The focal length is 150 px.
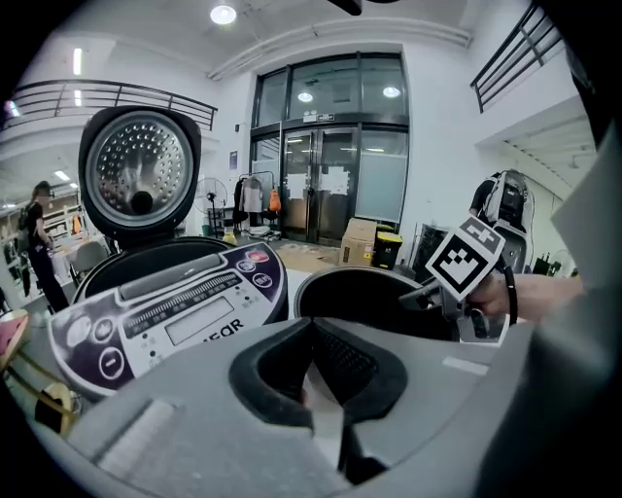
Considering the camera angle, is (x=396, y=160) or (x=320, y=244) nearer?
(x=396, y=160)

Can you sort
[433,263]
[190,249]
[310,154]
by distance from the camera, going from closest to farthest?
[433,263], [190,249], [310,154]

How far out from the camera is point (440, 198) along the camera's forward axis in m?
1.87

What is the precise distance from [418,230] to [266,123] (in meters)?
4.03

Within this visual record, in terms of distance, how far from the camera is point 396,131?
2.04 m

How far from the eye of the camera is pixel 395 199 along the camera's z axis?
8.032 ft

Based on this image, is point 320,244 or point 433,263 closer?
point 433,263

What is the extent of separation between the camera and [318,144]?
2.60 meters

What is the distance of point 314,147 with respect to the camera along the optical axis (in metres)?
2.65

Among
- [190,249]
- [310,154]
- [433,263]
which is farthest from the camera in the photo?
[310,154]

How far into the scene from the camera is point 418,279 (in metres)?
1.75

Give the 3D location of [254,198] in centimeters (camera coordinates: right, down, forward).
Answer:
(-122.9, -107.4, 307.7)

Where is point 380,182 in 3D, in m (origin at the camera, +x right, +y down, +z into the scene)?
(1.342, -1.213, 2.460)

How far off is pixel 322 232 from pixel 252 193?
5.871 feet

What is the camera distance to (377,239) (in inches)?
88.35

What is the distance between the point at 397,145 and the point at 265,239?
10.744 ft

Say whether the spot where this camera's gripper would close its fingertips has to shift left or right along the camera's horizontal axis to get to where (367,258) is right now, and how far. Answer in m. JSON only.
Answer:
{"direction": "right", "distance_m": 0.855}

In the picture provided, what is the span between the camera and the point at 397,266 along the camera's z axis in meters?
2.30

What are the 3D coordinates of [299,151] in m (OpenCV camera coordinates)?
(-0.196, -2.036, 2.786)

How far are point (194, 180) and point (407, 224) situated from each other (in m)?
2.79

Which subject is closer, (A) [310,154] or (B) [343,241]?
(B) [343,241]

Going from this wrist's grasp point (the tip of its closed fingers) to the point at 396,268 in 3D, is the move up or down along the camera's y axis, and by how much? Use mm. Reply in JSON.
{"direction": "down", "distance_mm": 317}

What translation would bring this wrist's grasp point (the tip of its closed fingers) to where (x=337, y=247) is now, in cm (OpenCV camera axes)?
(60.2, -3.7, 296.4)

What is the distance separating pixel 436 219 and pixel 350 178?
5.659 feet

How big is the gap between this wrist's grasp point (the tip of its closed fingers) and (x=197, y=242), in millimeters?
289

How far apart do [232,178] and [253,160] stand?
701 millimetres

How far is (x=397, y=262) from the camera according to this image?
2401mm
